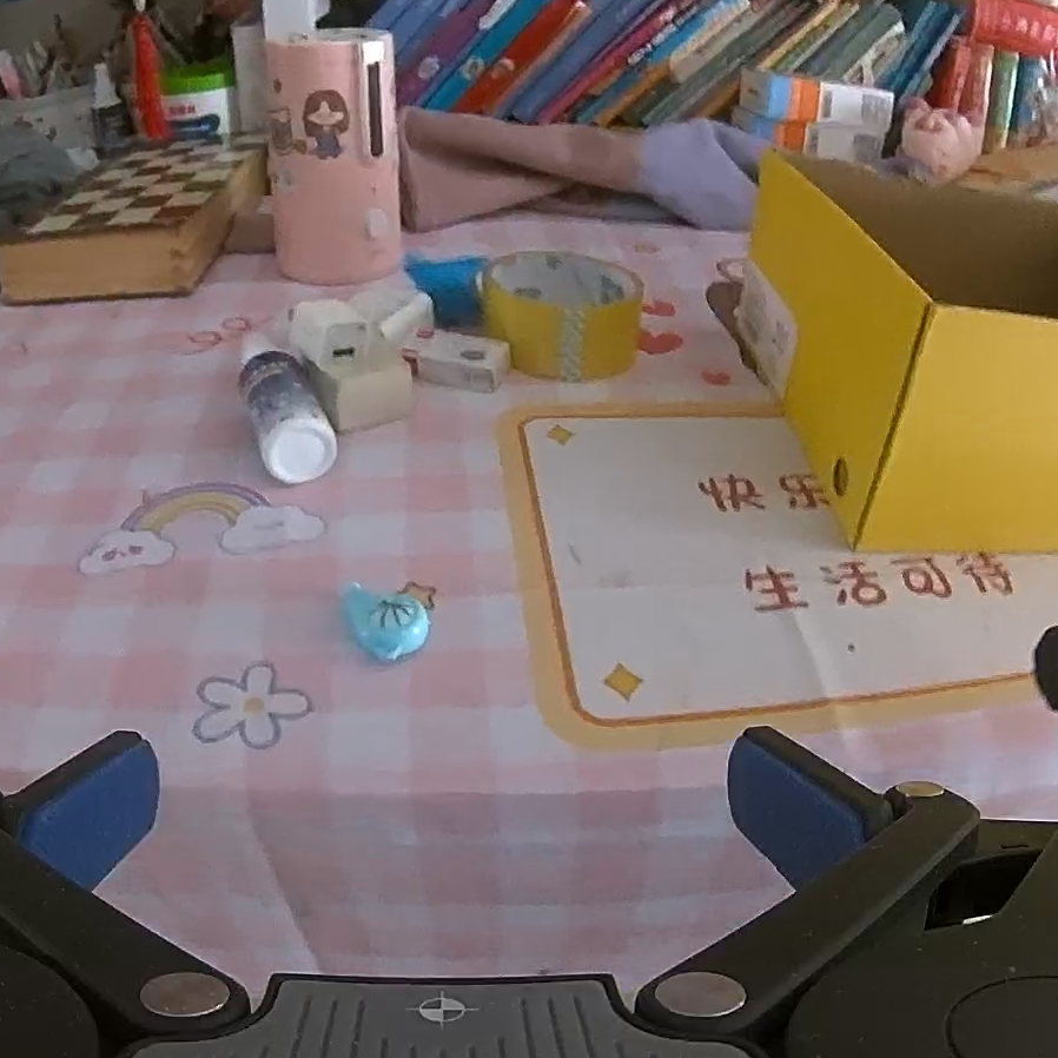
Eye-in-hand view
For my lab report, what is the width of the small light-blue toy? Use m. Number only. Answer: 0.031
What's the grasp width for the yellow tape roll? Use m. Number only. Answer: 0.084
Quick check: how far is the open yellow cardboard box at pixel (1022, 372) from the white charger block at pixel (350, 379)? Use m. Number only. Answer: 0.294
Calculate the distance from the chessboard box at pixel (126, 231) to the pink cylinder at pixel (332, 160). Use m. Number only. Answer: 0.144
